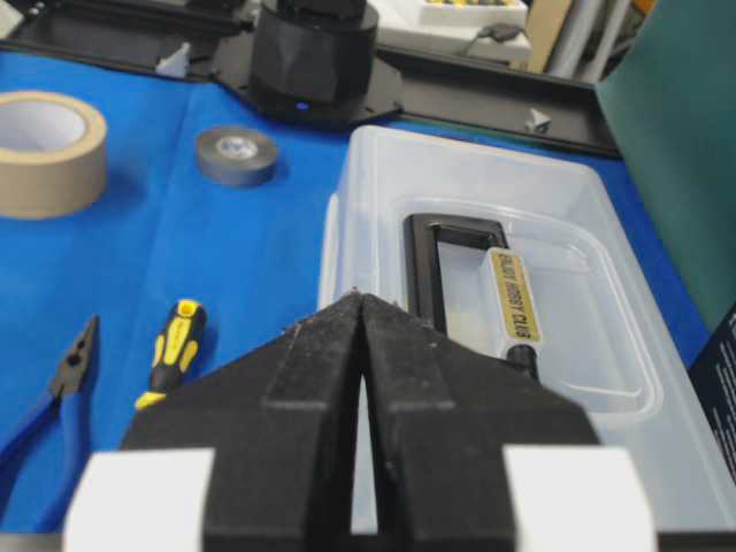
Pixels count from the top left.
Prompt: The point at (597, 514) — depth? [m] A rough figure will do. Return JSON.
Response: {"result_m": 0.08}

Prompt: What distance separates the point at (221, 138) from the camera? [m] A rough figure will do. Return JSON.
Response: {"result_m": 0.56}

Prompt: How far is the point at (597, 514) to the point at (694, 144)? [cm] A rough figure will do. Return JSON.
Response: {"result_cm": 53}

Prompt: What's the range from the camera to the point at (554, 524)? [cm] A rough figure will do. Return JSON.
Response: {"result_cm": 8}

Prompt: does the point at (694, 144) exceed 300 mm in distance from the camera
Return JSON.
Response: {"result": true}

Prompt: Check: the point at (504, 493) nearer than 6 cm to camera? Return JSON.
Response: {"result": false}

